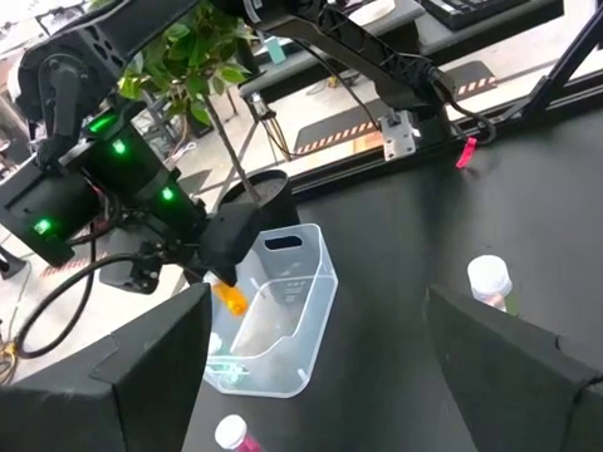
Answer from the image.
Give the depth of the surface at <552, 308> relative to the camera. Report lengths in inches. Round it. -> Around 15 in.
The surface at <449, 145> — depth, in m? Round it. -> Depth: 0.65 m.
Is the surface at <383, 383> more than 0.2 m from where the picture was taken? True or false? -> true
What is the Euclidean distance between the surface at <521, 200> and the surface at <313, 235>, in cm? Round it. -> 26 cm
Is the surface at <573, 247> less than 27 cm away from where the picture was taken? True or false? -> false
